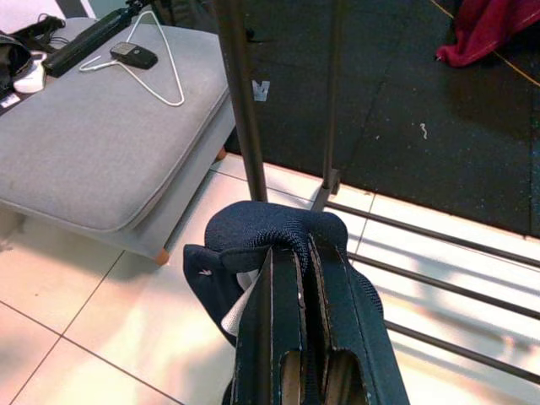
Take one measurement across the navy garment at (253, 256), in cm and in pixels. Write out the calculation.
Actual span ≈ 5.7 cm
Edge pixels: (199, 300), (311, 211)
Span in pixels = √((311 - 199)² + (300 - 211)²) = 143 px
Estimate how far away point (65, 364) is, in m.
0.75
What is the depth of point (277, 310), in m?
0.07
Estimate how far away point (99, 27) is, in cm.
80.1
